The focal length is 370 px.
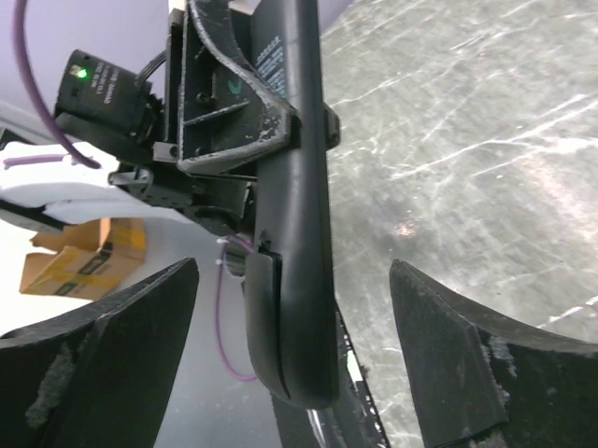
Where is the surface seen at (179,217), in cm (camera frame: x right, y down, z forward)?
(-14.5, -0.6, 42.1)

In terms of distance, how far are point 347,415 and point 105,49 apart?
591 mm

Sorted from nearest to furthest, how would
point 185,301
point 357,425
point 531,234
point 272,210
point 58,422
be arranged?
point 58,422
point 185,301
point 272,210
point 531,234
point 357,425

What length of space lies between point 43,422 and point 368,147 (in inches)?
16.40

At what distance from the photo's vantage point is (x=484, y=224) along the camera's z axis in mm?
329

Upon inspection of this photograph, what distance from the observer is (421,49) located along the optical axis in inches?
17.22

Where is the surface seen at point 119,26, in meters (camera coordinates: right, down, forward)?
(-0.269, -0.282, 0.524)

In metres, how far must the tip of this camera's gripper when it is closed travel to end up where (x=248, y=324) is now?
0.034

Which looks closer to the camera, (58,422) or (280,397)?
(58,422)

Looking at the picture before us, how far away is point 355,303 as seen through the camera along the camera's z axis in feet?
1.277

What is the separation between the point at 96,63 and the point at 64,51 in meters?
0.380

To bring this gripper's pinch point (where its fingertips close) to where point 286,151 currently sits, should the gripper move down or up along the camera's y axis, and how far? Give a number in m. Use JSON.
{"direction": "up", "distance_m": 0.047}

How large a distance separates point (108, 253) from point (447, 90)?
0.605 m

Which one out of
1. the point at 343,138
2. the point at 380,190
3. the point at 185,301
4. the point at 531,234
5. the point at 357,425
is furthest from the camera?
the point at 343,138

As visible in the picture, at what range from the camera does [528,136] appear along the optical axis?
32.8 centimetres

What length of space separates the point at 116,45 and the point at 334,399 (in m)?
0.598

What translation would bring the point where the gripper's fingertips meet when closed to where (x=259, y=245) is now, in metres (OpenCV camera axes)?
(-0.015, -0.008, 0.011)

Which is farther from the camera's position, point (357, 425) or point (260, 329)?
point (357, 425)

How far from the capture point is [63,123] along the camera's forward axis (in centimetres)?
25.0

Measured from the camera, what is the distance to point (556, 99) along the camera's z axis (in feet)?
1.058

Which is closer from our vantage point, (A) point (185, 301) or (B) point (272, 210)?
(A) point (185, 301)

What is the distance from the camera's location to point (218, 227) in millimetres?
407

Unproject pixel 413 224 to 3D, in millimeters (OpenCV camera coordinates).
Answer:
(109, 3, 374)

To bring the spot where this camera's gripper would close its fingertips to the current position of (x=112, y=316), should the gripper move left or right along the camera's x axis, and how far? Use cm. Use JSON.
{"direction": "left", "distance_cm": 4.0}

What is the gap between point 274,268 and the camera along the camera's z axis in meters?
0.143

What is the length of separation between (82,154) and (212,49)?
212mm

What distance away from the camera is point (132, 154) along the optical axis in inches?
11.18
